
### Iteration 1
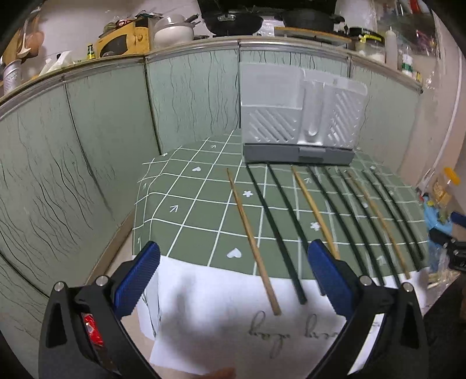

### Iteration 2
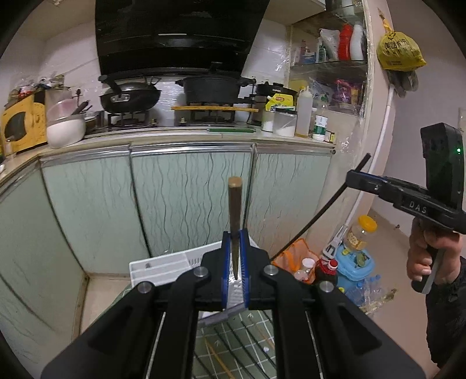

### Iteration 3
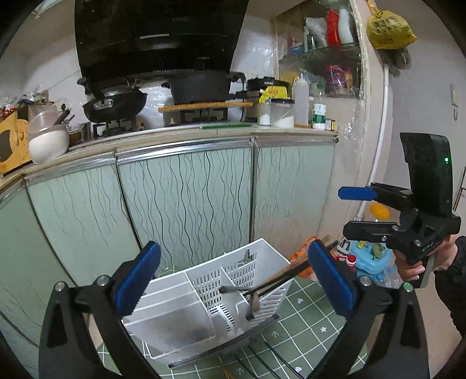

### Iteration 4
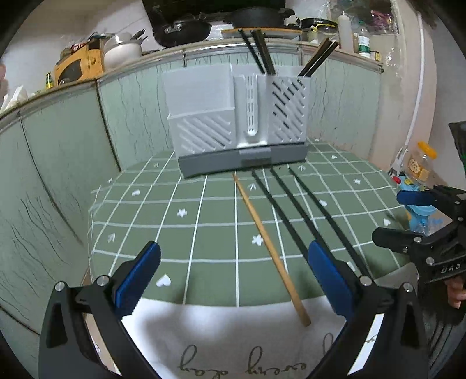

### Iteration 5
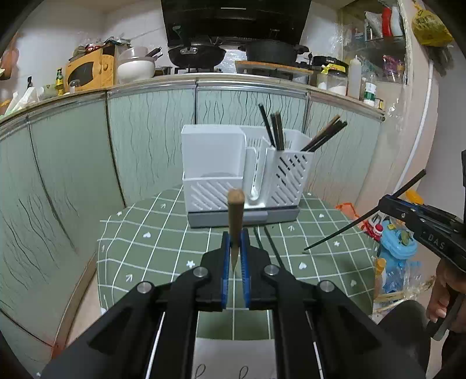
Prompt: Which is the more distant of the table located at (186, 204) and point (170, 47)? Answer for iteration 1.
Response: Point (170, 47)

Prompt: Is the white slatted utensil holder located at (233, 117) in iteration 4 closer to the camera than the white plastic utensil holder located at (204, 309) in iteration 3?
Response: No

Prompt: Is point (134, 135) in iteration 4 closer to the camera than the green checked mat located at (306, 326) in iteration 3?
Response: No

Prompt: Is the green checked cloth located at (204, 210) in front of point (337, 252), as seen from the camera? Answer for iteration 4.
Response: No

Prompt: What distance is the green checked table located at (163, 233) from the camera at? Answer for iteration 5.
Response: Approx. 32.7 cm

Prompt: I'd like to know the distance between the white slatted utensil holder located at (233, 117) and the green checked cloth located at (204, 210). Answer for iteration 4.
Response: Approx. 14.7 cm

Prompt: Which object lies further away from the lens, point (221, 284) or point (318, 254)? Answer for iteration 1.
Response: Point (221, 284)

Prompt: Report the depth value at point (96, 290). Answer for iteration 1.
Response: Approx. 5.4 cm

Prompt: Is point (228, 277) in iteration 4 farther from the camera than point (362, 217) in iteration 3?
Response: No

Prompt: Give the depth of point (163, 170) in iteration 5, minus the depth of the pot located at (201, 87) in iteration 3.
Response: 14.9 cm

